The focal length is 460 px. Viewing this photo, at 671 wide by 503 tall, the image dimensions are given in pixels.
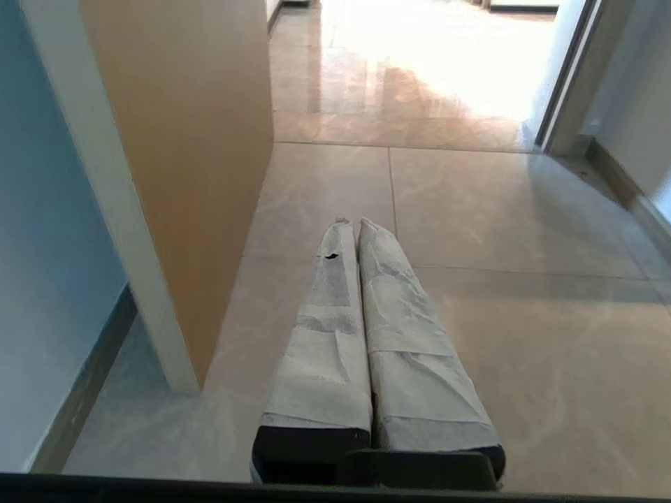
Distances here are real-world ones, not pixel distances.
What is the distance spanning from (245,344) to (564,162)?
1.243 metres

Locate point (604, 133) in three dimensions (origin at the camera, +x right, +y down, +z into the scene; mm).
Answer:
(865, -382, 1520)

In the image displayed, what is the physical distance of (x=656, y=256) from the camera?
1.219 m

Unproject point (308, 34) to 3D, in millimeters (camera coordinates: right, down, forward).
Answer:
(-160, -1227, 2586)

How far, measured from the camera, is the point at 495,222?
1301mm

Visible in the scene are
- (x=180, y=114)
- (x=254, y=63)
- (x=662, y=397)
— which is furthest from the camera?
(x=254, y=63)

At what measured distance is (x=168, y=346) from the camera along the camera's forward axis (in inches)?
28.93

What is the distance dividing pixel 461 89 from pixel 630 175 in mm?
872

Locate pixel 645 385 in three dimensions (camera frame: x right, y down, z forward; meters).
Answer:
(0.606, 0.264, 0.918)

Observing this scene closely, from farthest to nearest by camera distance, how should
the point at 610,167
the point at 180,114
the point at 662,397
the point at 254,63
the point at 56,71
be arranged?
the point at 610,167 → the point at 254,63 → the point at 662,397 → the point at 180,114 → the point at 56,71

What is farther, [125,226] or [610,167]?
[610,167]

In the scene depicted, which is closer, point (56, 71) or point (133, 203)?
point (56, 71)

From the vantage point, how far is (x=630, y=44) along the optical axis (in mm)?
1383

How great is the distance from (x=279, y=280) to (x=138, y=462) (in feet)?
1.609

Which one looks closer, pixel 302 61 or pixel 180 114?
pixel 180 114

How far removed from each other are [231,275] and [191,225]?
30.2cm

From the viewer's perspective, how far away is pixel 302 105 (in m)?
1.844

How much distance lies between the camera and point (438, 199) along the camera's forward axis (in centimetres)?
137.5

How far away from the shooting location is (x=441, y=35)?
2605 mm

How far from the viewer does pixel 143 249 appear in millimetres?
598

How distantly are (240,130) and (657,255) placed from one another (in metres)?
1.108

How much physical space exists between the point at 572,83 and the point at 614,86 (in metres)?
0.129

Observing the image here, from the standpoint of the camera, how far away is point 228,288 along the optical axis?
1022 mm
